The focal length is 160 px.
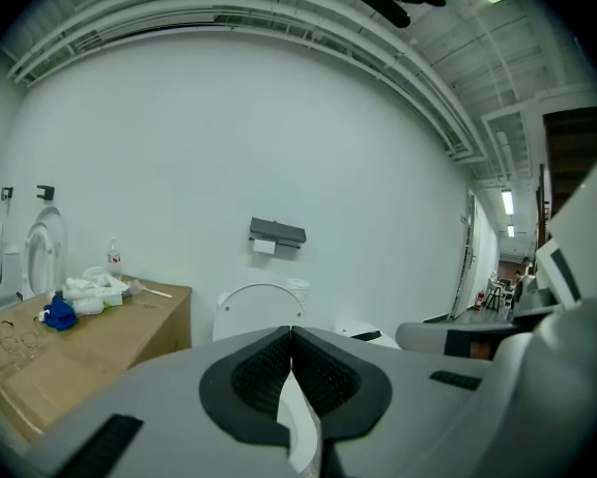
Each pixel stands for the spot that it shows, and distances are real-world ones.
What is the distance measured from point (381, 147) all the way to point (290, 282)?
1.194 metres

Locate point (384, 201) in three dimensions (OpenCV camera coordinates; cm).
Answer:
(62.5, -27.6, 107.1)

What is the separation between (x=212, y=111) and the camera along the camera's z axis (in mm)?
674

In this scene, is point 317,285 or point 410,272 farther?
point 410,272

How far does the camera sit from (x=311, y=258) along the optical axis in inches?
35.72

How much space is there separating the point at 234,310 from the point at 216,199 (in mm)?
542

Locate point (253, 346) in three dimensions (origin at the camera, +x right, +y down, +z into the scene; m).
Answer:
(-0.024, 0.059, 0.072)

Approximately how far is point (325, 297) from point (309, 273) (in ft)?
0.676

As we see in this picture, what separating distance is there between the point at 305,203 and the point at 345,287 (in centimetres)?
60.3

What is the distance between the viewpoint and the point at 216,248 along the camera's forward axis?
73.5 centimetres

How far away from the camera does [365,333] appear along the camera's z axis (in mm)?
834

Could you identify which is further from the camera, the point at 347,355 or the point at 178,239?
the point at 178,239

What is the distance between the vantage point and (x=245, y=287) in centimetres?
52.7

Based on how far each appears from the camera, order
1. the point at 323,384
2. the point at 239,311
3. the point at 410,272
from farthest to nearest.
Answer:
the point at 410,272
the point at 239,311
the point at 323,384

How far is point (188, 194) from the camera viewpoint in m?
0.672

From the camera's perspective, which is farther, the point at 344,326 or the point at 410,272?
the point at 410,272

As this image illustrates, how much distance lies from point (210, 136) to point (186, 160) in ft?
0.603

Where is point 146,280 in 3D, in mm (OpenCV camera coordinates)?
(-807, 213, 605)

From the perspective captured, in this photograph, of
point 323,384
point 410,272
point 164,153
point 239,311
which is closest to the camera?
point 323,384

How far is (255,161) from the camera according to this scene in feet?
2.532

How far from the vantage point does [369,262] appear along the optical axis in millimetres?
1053

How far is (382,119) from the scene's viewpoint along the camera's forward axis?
106.7 cm

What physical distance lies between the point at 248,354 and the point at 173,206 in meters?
0.870
